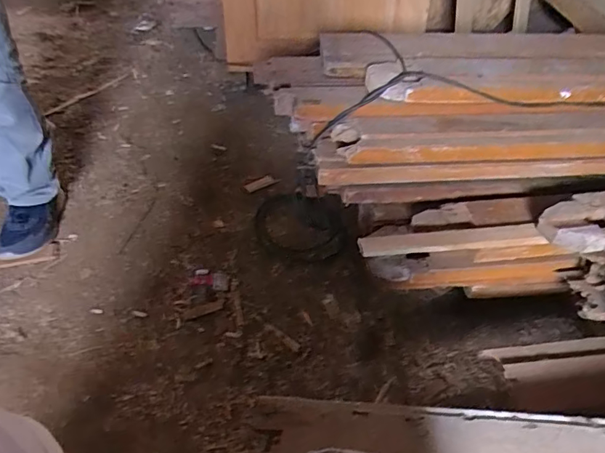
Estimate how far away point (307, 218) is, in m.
1.244
